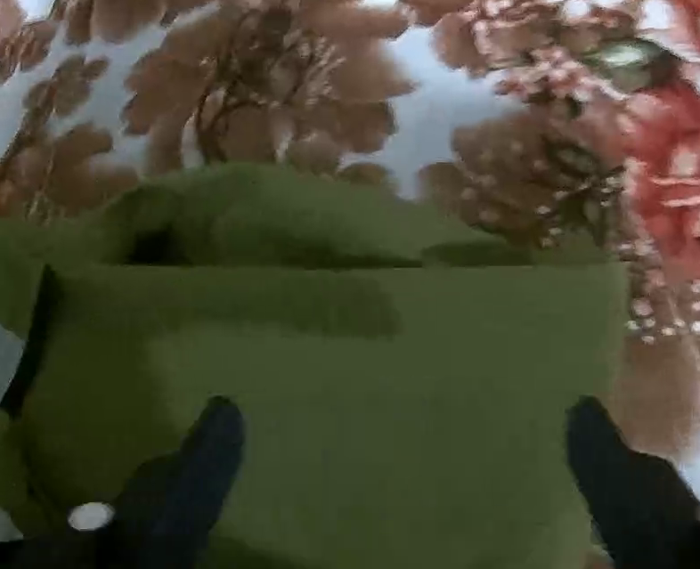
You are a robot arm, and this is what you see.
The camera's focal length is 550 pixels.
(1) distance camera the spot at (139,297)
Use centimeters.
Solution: Around 19.1 cm
